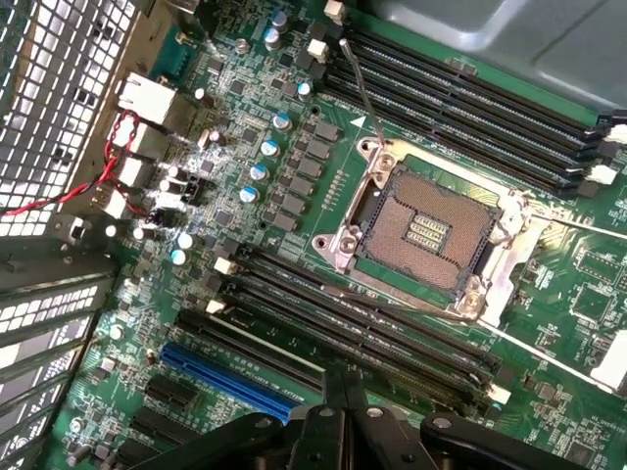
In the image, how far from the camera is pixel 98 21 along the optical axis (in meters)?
0.153

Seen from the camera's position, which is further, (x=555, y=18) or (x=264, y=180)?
(x=264, y=180)

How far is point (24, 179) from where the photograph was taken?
15.3 cm

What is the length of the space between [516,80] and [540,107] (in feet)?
0.059

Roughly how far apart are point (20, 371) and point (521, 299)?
9.54 inches

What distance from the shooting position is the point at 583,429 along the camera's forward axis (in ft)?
0.650

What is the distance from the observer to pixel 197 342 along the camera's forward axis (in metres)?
0.212

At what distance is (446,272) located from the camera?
0.199 meters

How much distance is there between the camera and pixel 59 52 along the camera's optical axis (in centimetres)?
14.1

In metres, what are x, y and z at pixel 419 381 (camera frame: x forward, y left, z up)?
(0.201, -0.056, -0.075)

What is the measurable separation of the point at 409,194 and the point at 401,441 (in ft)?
0.441

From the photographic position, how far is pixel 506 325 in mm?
200

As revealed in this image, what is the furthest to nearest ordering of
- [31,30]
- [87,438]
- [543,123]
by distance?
[87,438], [543,123], [31,30]

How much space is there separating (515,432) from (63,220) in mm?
252

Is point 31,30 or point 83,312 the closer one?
point 31,30

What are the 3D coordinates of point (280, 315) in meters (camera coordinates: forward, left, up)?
(0.208, 0.017, -0.041)

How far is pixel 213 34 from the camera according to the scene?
205 mm
